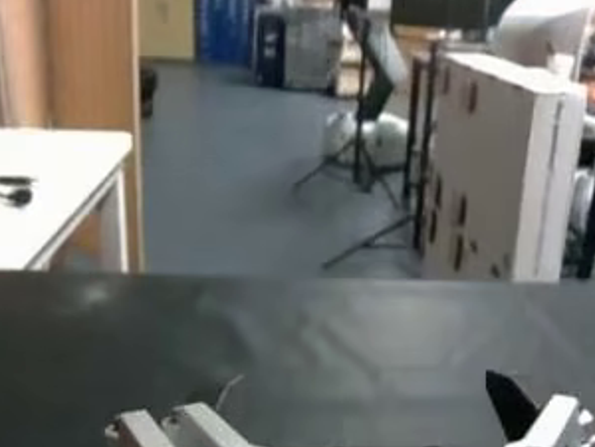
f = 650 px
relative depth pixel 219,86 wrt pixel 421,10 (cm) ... 411
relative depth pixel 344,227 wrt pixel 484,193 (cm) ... 143
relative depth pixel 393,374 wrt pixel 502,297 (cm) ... -12
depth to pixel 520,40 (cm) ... 256
